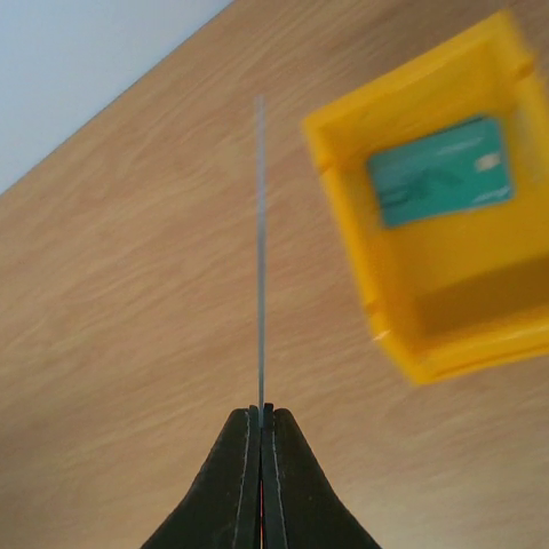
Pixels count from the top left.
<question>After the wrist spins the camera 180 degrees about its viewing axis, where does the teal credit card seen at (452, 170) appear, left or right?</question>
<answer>Left.</answer>
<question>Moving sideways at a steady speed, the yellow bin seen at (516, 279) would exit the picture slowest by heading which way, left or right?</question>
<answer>Left.</answer>
